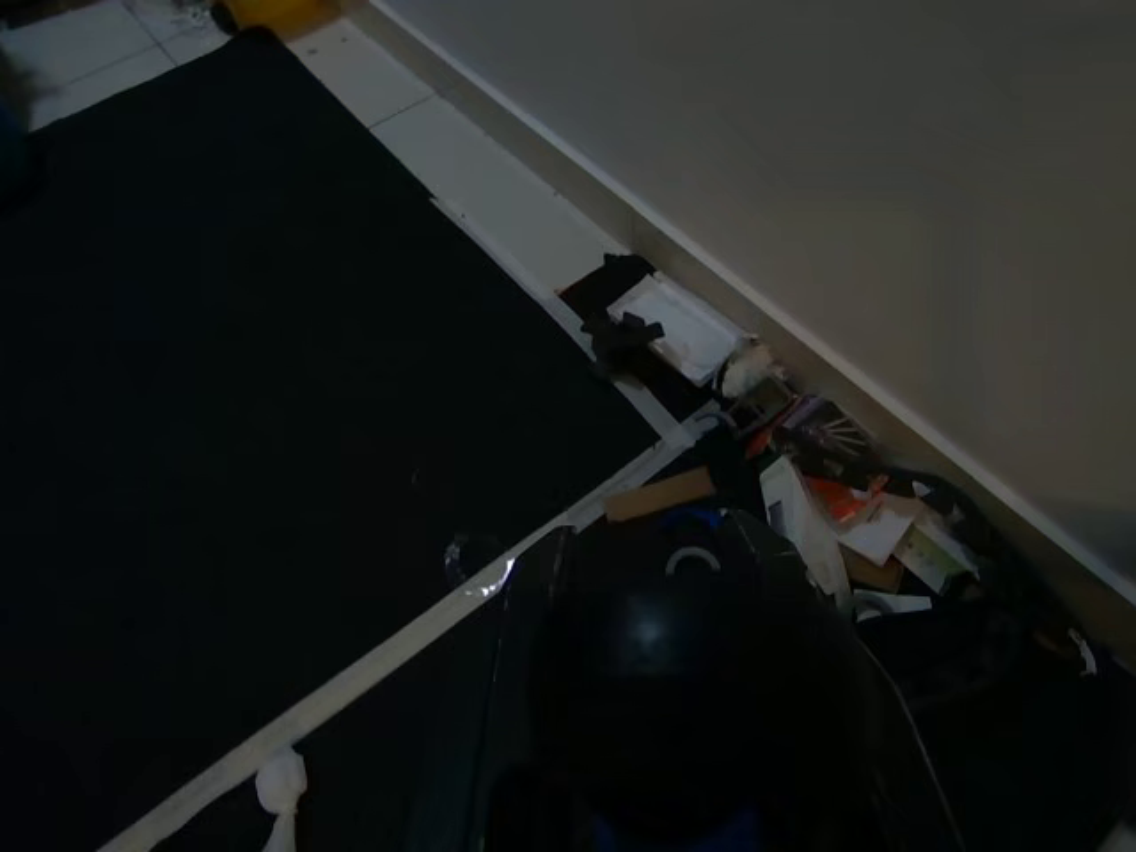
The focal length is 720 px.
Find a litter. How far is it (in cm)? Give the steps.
Position in the image: (815, 517)
Edges: (765, 469), (849, 598)
Span in the image = sqrt((849 - 765)^2 + (598 - 469)^2) = 154 px
Actual span ≈ 16.3 cm
Distance from the camera = focal length * actual span / span in the image = 720 * 16.3 / 154 = 76.2 cm
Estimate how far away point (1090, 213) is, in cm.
51.1
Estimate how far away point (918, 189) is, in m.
0.616
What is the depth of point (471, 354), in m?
1.006
